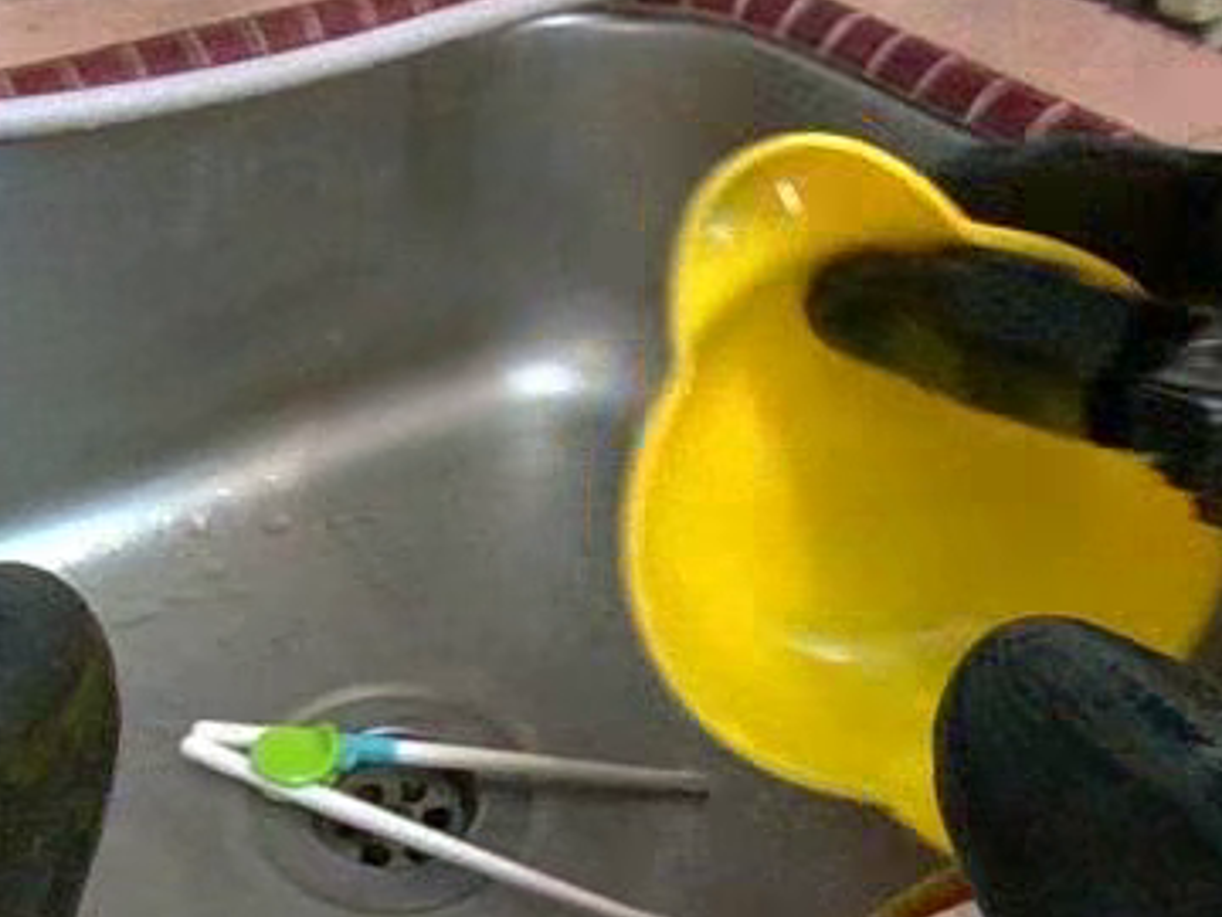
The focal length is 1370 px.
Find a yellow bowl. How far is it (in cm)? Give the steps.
Pixel: (829, 524)
Endpoints: (670, 385), (1194, 642)
Size in the image = √((1194 - 670)² + (642 - 385)²) = 584 px
Actual size ≈ 10.0 cm
Distance from the camera = focal length · actual size / size in the image = 1370 · 10.0 / 584 = 23.5 cm
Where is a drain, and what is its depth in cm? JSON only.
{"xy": [347, 867], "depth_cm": 38.9}
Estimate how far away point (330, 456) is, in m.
0.493
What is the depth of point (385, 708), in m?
0.433
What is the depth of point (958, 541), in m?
0.252
